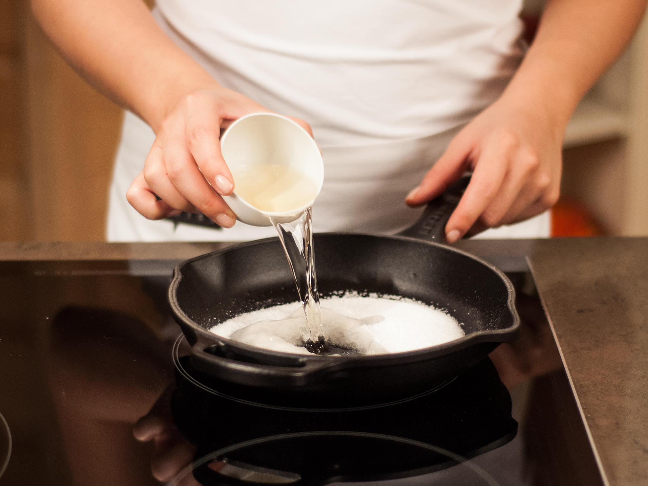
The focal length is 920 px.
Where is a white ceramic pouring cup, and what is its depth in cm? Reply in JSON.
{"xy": [269, 152], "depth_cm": 63.7}
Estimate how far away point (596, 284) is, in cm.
68.4
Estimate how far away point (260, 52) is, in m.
0.783
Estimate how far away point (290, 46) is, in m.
0.775
